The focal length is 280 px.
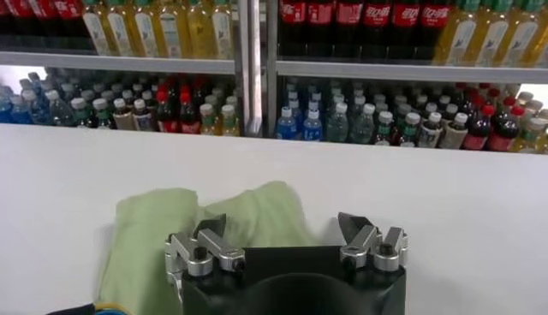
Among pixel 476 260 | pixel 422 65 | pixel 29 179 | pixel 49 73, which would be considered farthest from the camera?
pixel 49 73

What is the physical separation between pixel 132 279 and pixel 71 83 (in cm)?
110.8

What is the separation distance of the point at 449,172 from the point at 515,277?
0.363ft

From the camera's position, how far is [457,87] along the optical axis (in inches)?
37.54

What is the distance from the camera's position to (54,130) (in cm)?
32.6

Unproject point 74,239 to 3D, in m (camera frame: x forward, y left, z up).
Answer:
(0.206, 0.148, -0.057)

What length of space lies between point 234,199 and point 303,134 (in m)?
0.676

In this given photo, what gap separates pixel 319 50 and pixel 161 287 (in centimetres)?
72.3

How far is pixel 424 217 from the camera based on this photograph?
227 mm

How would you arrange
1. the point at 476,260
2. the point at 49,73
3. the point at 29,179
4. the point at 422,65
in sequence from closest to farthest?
1. the point at 476,260
2. the point at 29,179
3. the point at 422,65
4. the point at 49,73

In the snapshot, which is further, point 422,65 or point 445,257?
point 422,65

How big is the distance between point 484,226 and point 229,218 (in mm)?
201

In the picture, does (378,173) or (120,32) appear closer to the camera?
(378,173)

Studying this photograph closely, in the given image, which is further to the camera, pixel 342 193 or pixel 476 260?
pixel 342 193

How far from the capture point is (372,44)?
75.3cm

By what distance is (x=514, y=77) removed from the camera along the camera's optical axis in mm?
733

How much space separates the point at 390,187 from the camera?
0.837 ft

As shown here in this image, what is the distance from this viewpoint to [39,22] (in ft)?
2.634

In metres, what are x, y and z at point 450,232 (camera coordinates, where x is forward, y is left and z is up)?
(0.215, -0.132, -0.055)

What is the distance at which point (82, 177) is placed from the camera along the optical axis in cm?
26.1

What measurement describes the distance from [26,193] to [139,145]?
0.102 metres

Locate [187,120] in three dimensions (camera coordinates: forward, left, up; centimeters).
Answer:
(90.3, 28.5, 12.9)

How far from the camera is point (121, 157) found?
28.7 centimetres
